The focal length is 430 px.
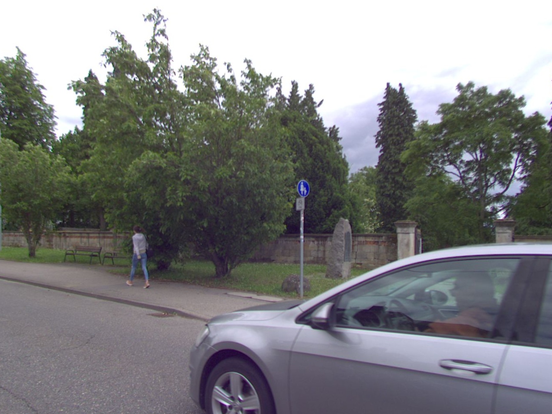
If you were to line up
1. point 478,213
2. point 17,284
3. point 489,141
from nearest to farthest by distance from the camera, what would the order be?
point 17,284
point 489,141
point 478,213

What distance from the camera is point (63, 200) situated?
22.7 metres

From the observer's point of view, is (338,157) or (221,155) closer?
(221,155)

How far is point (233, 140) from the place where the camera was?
11.7 metres

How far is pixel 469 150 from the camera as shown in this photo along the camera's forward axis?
3714 centimetres

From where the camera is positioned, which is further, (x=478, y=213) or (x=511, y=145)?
(x=478, y=213)

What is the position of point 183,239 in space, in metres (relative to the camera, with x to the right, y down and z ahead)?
(-2.99, 1.01, 13.68)

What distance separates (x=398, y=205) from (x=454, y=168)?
41.7 feet

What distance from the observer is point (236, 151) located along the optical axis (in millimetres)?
11967

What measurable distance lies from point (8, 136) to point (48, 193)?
19.2 meters

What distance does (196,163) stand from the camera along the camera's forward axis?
36.1 feet

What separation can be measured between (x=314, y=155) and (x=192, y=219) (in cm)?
871

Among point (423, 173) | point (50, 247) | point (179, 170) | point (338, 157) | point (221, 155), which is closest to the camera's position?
point (179, 170)

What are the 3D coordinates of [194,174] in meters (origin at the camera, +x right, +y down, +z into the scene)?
(-2.03, -0.79, 10.60)

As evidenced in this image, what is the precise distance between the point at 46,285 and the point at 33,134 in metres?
29.1

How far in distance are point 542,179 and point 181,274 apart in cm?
2997

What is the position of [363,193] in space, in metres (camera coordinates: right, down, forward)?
(3.89, -0.59, 19.88)

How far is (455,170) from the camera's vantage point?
44018 millimetres

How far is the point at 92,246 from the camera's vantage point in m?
27.3

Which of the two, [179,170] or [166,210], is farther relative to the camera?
[166,210]

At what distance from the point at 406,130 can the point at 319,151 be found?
39.1 m

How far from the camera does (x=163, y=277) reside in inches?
577

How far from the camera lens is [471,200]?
4069cm
